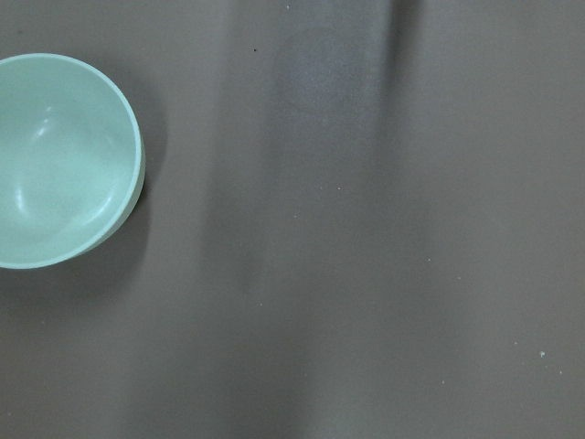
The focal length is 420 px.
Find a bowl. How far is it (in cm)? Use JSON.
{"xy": [71, 150], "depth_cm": 31.1}
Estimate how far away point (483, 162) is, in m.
0.31
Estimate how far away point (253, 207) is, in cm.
31.0
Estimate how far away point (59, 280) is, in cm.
30.3
